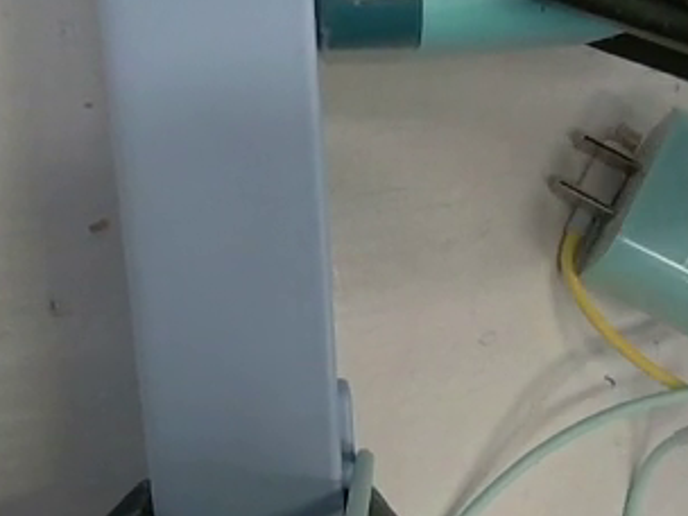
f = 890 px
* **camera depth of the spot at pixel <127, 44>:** 0.109 metres
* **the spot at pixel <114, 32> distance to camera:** 0.109 metres
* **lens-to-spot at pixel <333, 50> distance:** 0.115 metres
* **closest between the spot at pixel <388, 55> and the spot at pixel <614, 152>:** the spot at pixel <388, 55>
